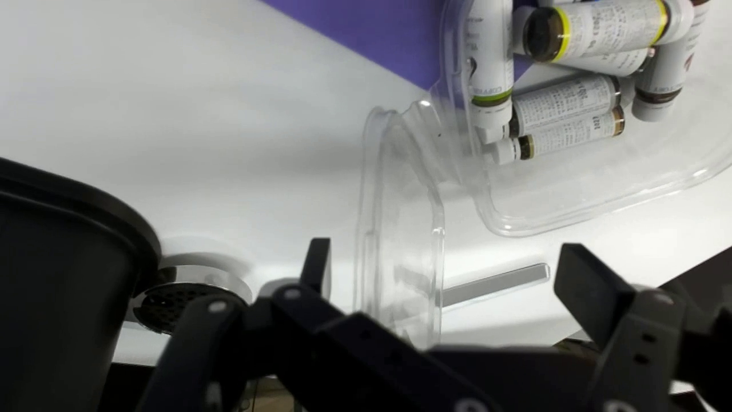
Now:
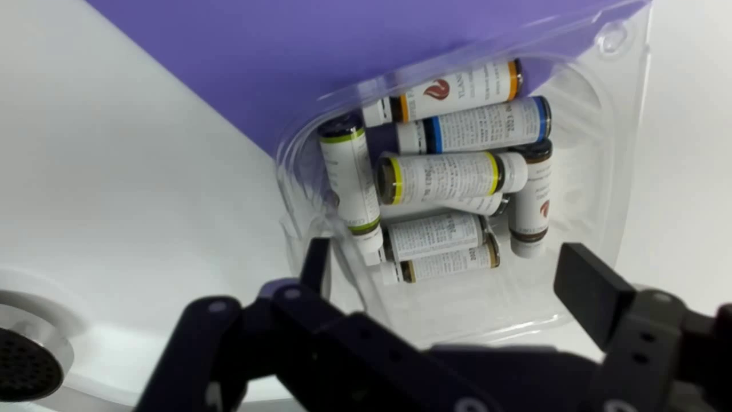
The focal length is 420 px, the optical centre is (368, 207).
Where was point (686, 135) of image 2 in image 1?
out of view
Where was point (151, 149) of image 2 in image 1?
[272, 95]
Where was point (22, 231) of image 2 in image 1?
[181, 201]
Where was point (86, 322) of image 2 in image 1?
[249, 264]
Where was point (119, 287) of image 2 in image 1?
[270, 228]
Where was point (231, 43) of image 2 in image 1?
out of view
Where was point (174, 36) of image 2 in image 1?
out of view
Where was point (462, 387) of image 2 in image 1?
on the gripper
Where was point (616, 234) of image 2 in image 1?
out of view
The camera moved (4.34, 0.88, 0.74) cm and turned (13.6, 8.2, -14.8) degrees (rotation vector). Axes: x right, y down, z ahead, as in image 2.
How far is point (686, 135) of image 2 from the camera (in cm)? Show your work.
Same point in image 1: out of view, so can't triangulate
Depth by eye ≈ 25.5 cm
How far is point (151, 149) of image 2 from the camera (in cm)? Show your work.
Same point in image 1: (272, 95)
Lens distortion: small
Without the rotation = (272, 95) rotated by (-13.6, -8.2, 14.8) degrees = (232, 166)
Disparity in x = 232 − 151 = 81 px
Pixels from centre = 232 − 368 = -136 px
Depth = (focal length × move right − pixels from centre × move ahead) ÷ disparity = (420 × 4.34 − (-136) × 0.74) ÷ 81 = (1822.8 − (-100.64)) ÷ 81 = 1923.44 ÷ 81 = 23.7 cm
